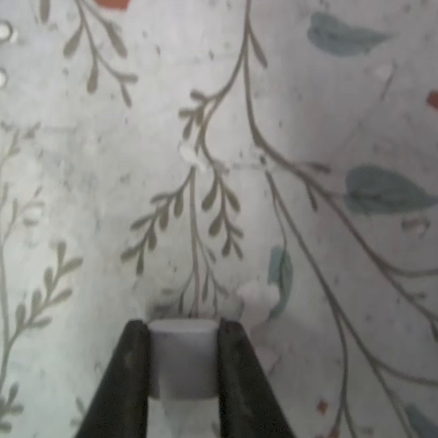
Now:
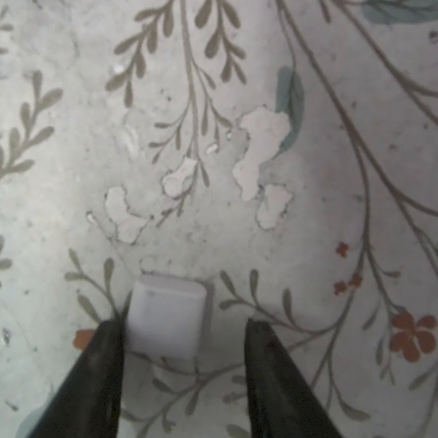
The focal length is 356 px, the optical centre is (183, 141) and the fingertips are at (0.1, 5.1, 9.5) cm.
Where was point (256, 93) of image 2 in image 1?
[251, 267]
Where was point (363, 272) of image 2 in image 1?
[340, 428]
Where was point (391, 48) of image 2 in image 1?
[368, 233]
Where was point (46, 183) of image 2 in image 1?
[61, 338]
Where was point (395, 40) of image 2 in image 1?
[372, 227]
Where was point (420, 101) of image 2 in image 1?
[393, 279]
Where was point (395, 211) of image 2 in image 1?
[370, 374]
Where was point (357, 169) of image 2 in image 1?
[337, 336]
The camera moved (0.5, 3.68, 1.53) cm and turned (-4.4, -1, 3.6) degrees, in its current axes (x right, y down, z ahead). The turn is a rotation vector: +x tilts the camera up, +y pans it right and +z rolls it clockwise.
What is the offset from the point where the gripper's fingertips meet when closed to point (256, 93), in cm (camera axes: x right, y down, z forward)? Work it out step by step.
Same point in image 1: (251, 267)
Lens distortion: small, but non-square pixels can throw off triangulation
Estimated depth ≈ 9.2 cm
Right of the camera = (x - centre x) × depth / focal length = (256 - 183) × 9.2 / 356 = 1.9 cm
Down from the camera = (y - centre y) × depth / focal length = (93 - 141) × 9.2 / 356 = -1.2 cm
From the fingertips = (right, down, depth) - fingertips = (1.9, -1.2, 9.2) - (0.1, 5.1, 9.5) = (1.8, -6.3, -0.3) cm
Would closing now pinch that exact spot? no
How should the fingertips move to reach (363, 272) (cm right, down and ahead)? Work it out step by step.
Same point in image 1: (340, 428)
Lens distortion: small, but non-square pixels can throw off triangulation
Estimated depth ≈ 10.0 cm
Right of the camera ≈ 5.1 cm
Down from the camera ≈ 3.4 cm
From the fingertips = (right, down, depth) - fingertips = (5.1, 3.4, 10.0) - (0.1, 5.1, 9.5) = (5.0, -1.7, 0.5) cm
Would closing now pinch that exact spot? maybe
